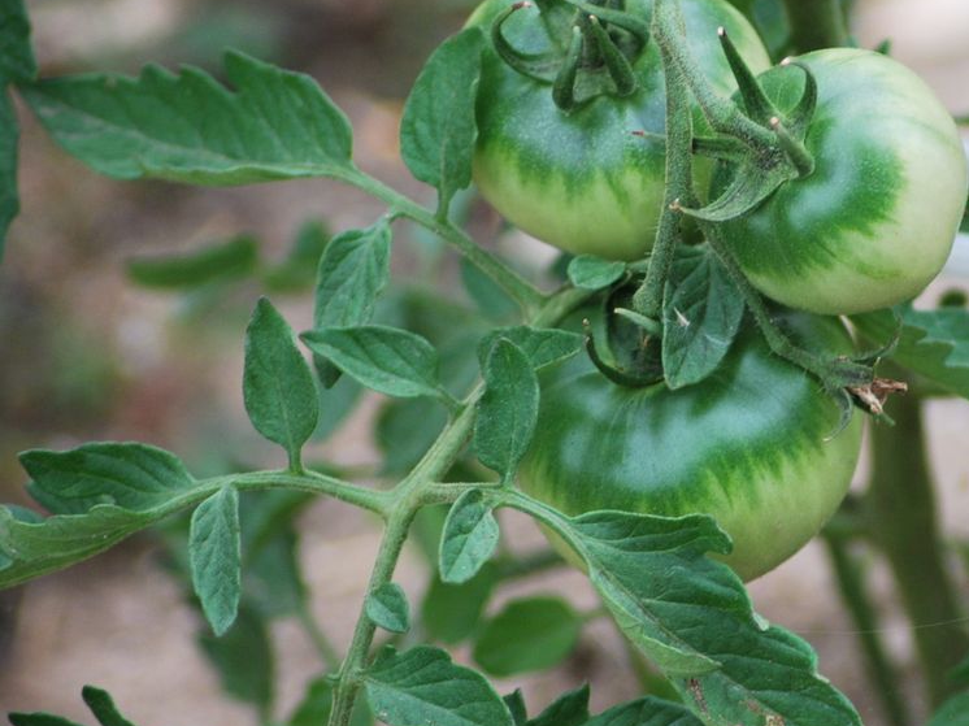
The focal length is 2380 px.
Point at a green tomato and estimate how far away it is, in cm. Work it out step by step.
Position in the image: (700, 447)
Edge pixels: (531, 444), (859, 447)
Apparent size = √((859 - 531)² + (447 - 444)²) = 328 px
Actual size ≈ 6.3 cm
Distance from the camera = focal length × actual size / apparent size = 2380 × 6.3 / 328 = 45.7 cm
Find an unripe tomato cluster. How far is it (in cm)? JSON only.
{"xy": [778, 248], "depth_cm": 43.0}
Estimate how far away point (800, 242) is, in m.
0.426
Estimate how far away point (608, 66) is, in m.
0.452
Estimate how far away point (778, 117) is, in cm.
42.5
